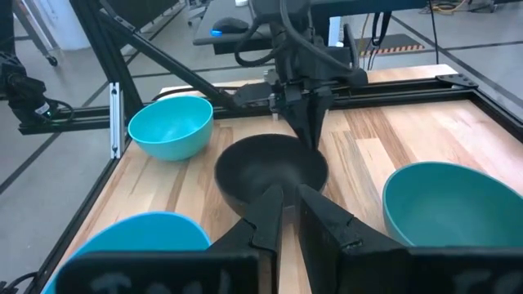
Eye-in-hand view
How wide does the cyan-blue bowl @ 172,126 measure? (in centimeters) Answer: 14.1 cm
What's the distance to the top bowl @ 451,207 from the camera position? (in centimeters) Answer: 34.0 cm
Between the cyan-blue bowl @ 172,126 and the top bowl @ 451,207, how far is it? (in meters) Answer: 0.481 m
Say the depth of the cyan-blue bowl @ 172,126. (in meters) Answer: 0.529 m
